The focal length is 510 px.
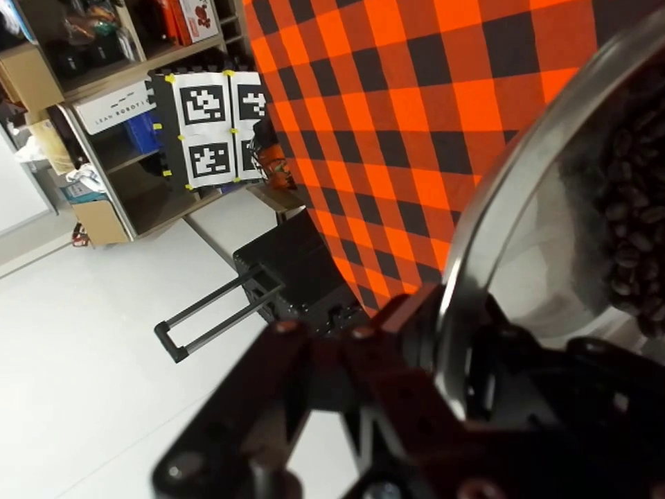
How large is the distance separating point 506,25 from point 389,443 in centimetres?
33.2

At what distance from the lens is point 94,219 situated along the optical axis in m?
2.454

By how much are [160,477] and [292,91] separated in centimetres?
60.0

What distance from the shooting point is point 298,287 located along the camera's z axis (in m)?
1.748

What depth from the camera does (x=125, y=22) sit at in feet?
7.016

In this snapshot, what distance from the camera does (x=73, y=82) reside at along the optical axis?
2.135m

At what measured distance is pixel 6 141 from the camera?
2.412m

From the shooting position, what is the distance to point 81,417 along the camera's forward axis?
193.6 cm

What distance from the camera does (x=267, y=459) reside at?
0.087m

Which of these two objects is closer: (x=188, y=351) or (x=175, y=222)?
(x=188, y=351)

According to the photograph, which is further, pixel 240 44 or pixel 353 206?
pixel 240 44

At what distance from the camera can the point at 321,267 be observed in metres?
1.800

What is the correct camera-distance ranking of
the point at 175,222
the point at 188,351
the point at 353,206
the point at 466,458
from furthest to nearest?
the point at 175,222
the point at 188,351
the point at 353,206
the point at 466,458

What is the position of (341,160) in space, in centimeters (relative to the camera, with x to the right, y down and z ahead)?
(1.2, -10.9, 62.3)

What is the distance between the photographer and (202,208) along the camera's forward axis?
2.805 metres

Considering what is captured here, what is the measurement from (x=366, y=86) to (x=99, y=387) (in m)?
1.934

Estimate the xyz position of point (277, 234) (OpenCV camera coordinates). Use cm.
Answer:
(-21.1, -5.7, 195.4)

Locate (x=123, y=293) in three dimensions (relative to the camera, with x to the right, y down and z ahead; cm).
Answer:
(-98.1, 20.7, 241.4)

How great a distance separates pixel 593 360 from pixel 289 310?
162.8cm

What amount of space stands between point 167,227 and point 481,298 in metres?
2.749

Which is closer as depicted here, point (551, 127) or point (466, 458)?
point (466, 458)

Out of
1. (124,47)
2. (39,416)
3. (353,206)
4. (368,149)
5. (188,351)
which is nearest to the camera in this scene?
(368,149)

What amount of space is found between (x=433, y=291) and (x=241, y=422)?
79 mm
